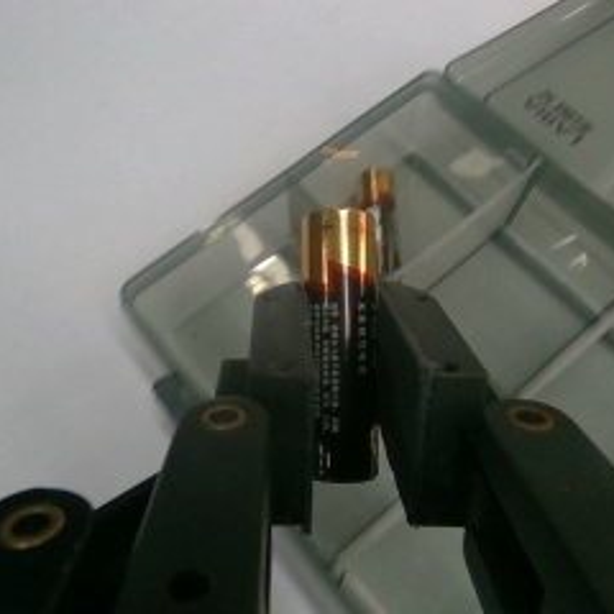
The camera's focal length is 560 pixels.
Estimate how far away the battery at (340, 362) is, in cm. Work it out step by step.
Real span ~ 4.7 cm
Endpoints: (340, 211), (340, 479)
Span in pixels = 479 - 211 = 268 px
Depth = focal length * real span / span in pixels = 560 * 4.7 / 268 = 9.8 cm
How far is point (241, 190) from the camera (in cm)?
22.4
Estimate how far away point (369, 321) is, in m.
0.099
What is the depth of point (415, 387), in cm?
7.7
